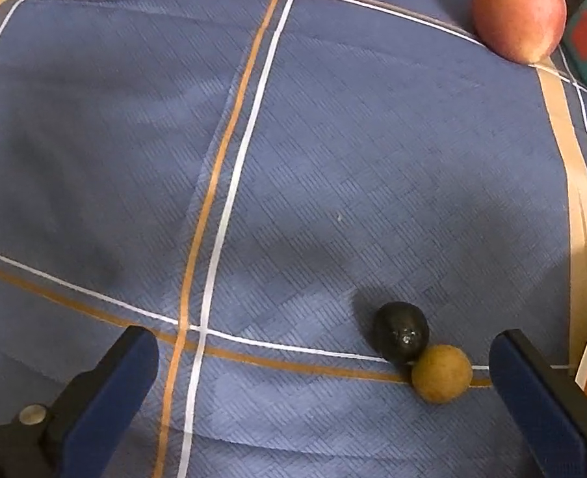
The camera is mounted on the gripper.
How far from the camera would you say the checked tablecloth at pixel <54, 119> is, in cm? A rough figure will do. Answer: 18 cm
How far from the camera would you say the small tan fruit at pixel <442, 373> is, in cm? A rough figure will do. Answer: 15 cm
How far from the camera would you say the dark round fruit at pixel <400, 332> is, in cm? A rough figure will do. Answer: 15 cm
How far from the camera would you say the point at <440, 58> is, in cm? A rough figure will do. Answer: 23 cm
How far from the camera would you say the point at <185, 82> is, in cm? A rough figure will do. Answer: 20 cm
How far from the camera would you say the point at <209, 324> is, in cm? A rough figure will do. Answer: 16 cm
